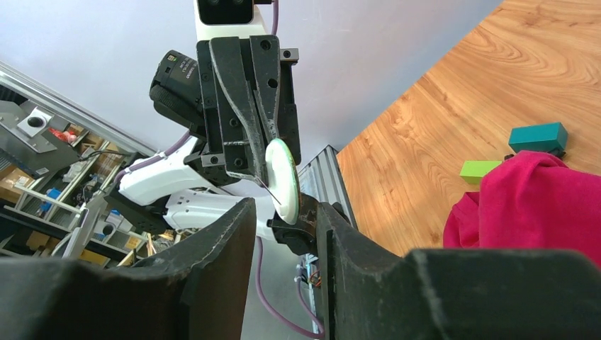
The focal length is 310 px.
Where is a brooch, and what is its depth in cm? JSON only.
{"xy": [282, 176], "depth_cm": 14.7}
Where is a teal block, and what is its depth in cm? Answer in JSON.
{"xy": [539, 137], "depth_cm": 35.6}
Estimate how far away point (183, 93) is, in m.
0.294
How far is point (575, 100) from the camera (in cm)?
37.2
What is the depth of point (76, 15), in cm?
58.6
